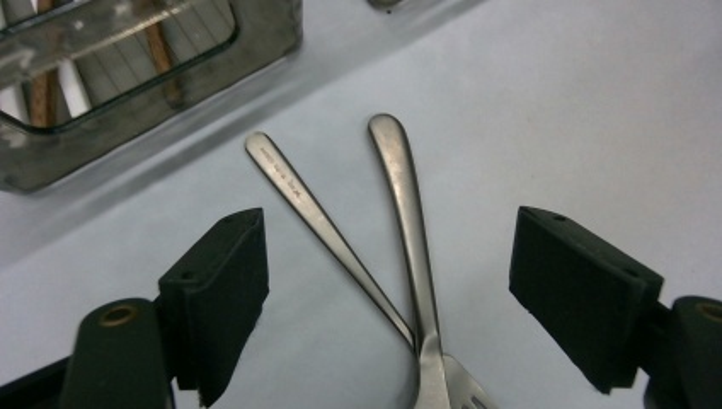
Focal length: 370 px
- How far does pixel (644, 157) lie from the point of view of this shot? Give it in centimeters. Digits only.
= 20.3
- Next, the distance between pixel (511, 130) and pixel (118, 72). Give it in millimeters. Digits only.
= 198
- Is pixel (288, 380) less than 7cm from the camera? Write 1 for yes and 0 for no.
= 0
